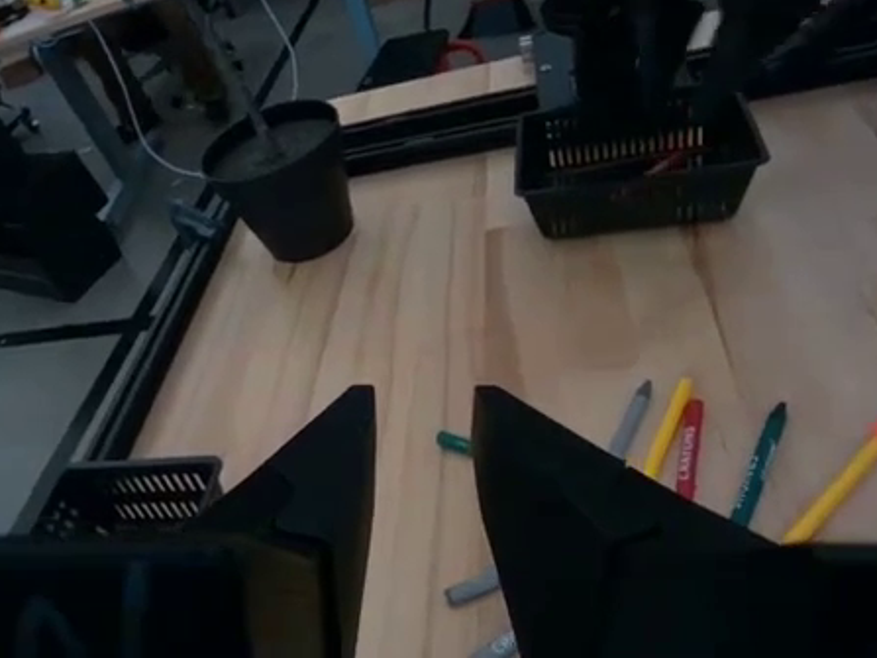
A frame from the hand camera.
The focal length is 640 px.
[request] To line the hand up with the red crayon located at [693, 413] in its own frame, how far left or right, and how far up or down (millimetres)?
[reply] 157 to the right; 110 down
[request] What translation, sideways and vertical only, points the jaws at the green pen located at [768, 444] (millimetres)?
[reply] 183 to the right; 113 down
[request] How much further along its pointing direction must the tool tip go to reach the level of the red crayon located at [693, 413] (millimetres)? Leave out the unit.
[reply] 200
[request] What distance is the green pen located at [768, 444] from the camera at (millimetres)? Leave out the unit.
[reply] 312
